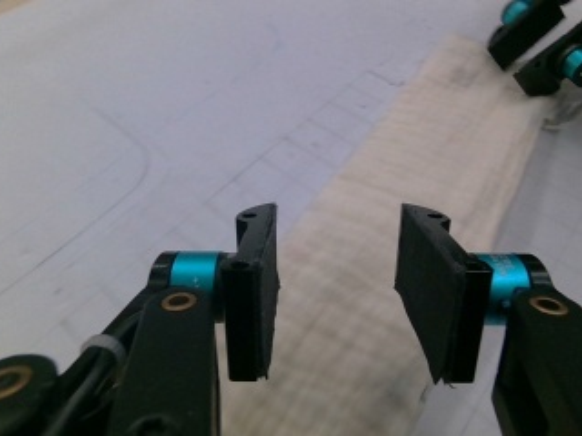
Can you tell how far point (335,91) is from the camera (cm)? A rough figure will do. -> 24 cm.
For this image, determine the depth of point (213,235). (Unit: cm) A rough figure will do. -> 18 cm.
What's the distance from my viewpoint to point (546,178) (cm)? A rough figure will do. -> 20 cm.
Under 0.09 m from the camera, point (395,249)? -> No.
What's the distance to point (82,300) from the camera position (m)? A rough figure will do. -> 0.17 m.
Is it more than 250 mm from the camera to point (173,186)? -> No.
